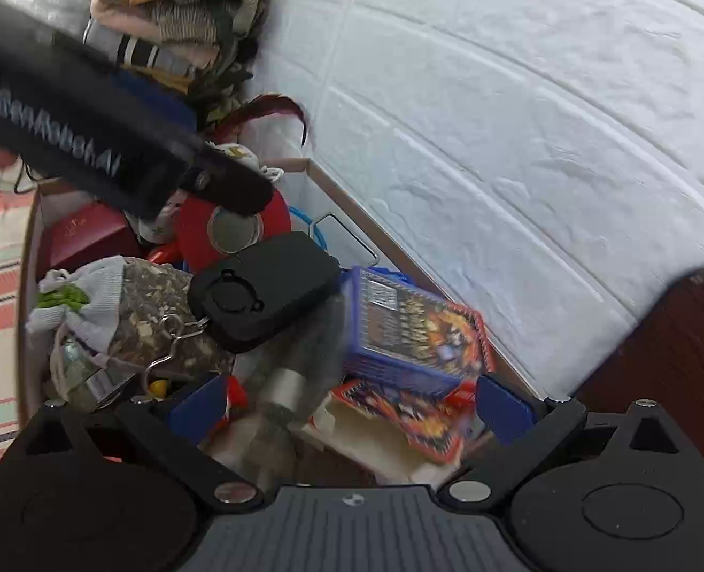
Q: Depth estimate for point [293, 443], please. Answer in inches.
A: About 6.5 in.
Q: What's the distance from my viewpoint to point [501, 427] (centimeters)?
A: The depth is 10.4 cm.
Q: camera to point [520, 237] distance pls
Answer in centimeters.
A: Approximately 21.3 cm.
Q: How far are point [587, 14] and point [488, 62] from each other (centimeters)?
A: They're about 7.2 cm apart.
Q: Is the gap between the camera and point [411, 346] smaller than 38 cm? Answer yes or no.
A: yes
